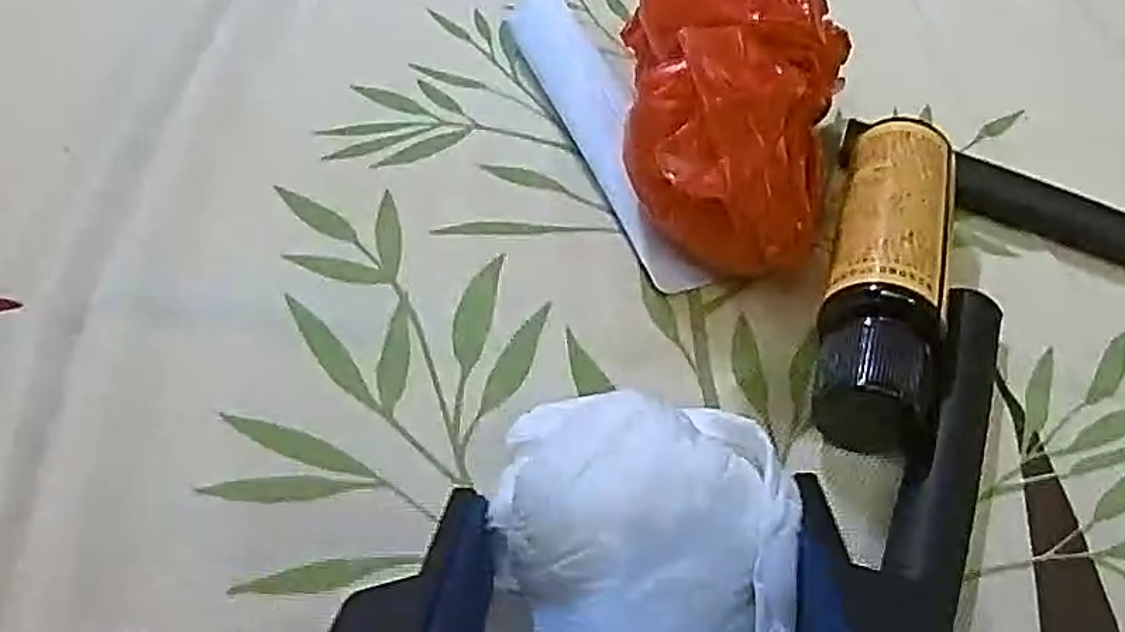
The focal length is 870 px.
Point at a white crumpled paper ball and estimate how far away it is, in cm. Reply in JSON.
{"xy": [643, 572], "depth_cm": 10.2}
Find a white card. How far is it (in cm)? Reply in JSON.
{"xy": [587, 113], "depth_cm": 18.7}
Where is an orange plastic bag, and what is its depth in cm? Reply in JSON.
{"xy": [728, 106], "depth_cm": 14.6}
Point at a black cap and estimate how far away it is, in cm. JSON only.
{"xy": [874, 380], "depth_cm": 13.5}
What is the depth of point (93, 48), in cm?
21.6
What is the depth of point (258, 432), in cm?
14.0
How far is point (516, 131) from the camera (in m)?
0.20
